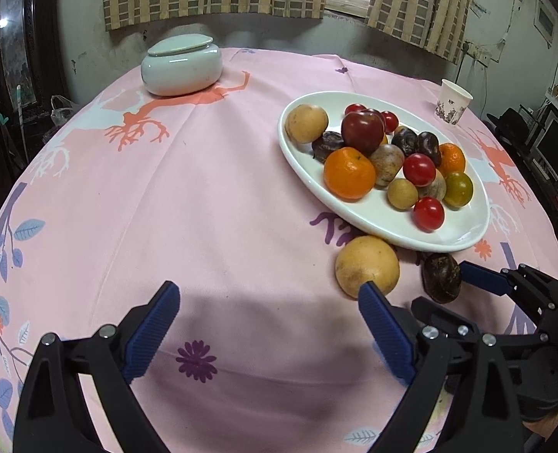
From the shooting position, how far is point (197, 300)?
0.144 metres

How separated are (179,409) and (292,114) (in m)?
0.247

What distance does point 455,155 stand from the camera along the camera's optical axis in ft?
0.686

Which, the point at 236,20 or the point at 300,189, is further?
the point at 236,20

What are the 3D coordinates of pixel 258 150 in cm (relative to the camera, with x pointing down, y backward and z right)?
(-7.7, -23.0, -2.0)

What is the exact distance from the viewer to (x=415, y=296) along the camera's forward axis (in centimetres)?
15.9

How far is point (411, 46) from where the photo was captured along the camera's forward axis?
70.0cm

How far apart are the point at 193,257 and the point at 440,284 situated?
18.7 centimetres

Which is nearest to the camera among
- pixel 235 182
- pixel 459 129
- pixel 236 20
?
pixel 235 182

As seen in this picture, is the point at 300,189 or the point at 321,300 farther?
the point at 300,189

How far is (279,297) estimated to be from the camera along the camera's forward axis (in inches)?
6.01

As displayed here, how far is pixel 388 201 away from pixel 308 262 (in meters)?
0.102

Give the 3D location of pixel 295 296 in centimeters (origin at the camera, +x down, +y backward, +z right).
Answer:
(4.7, -15.4, 1.1)

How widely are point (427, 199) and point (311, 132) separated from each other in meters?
0.120

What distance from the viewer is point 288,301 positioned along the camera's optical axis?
15.2 cm

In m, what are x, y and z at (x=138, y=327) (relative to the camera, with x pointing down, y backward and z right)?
(0.039, -0.072, -0.052)

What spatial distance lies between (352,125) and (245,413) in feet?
0.743

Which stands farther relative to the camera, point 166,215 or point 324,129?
point 324,129

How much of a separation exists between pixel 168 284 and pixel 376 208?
0.175 meters

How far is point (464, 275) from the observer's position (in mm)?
154

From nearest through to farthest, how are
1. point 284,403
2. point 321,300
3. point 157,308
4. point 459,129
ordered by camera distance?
1. point 157,308
2. point 284,403
3. point 321,300
4. point 459,129

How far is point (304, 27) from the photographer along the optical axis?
70.4cm

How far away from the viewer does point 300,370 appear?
4.98 inches
